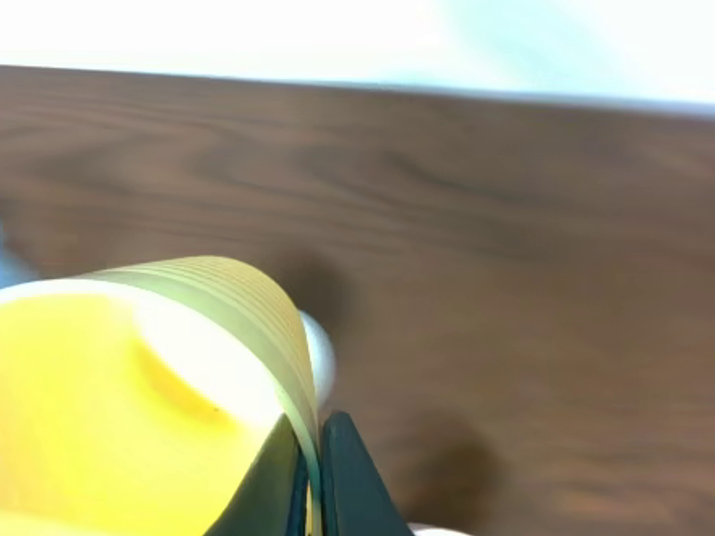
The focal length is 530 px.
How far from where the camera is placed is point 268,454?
0.073 m

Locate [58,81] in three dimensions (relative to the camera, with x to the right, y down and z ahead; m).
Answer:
(-0.281, -0.176, 0.464)

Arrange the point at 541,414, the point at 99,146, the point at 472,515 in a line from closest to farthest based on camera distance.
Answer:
the point at 472,515 → the point at 541,414 → the point at 99,146

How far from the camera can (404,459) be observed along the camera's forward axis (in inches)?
15.63

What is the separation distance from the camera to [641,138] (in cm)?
49.9

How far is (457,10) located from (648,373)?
0.318 meters

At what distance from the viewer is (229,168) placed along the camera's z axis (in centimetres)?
45.4

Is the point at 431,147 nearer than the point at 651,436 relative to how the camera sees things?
No

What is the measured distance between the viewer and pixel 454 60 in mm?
446

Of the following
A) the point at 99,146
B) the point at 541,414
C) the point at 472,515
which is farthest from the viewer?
the point at 99,146

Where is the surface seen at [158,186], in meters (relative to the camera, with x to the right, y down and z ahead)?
(-0.174, -0.071, 0.444)

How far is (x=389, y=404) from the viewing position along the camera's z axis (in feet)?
1.339

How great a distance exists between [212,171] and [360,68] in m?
0.159

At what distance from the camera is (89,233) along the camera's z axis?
426 mm

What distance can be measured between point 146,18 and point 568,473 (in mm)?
480

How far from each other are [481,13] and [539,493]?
1.174 feet

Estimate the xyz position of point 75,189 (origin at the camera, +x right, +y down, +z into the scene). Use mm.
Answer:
(-248, -69, 436)

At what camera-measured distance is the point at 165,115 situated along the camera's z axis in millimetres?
463

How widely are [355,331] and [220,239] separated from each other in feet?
0.450

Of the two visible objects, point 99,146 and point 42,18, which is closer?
point 42,18

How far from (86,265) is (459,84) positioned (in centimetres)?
36.1

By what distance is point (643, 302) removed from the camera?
453 millimetres

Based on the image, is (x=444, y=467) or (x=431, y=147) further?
(x=431, y=147)
